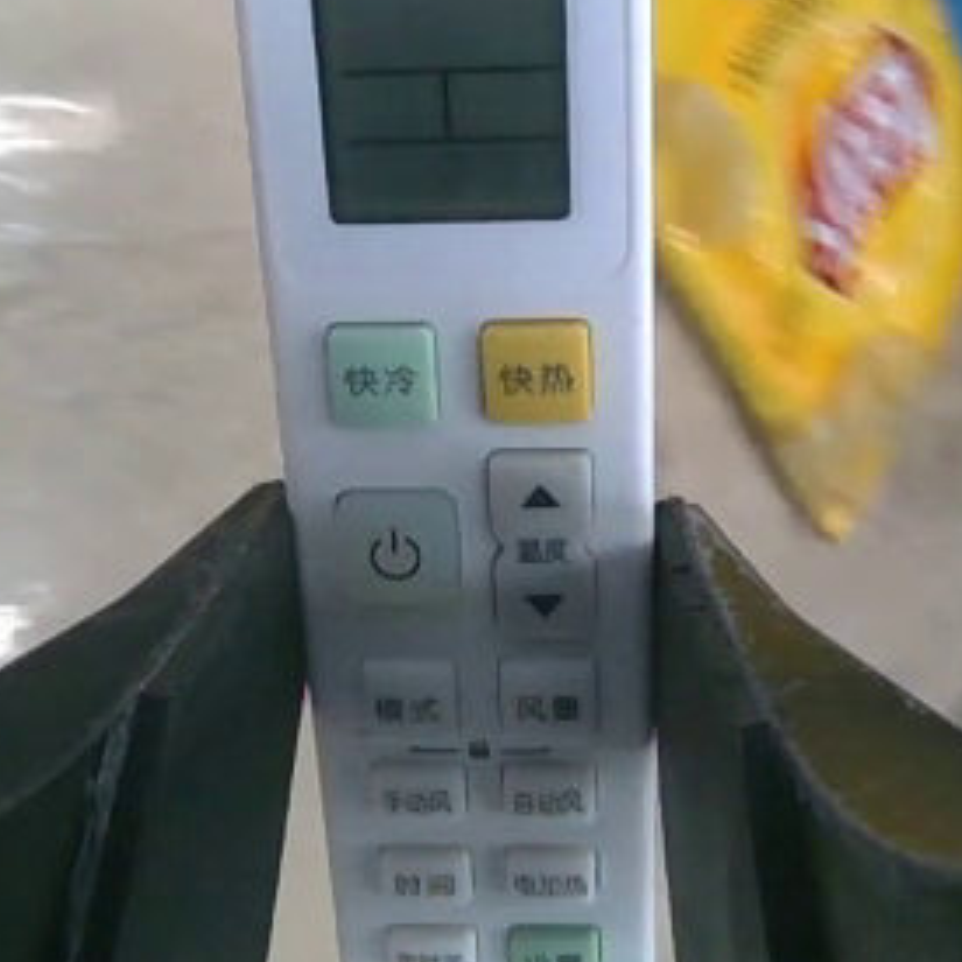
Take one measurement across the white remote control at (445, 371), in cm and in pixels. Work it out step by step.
Actual span ≈ 3.5 cm
Opposite edges: (276, 378), (653, 364)
Span in the image = √((653 − 276)² + (378 − 364)²) = 377 px
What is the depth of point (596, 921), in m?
0.147
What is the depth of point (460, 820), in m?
0.142
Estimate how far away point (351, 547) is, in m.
0.132
